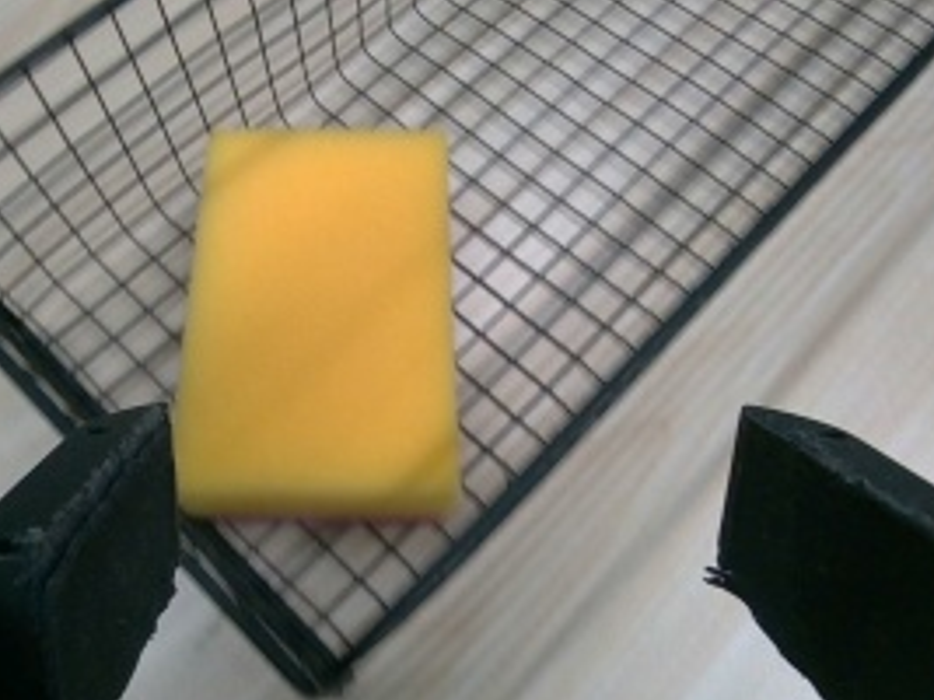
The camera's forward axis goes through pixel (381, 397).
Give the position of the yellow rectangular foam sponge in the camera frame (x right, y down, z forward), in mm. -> (-16, 2, 183)
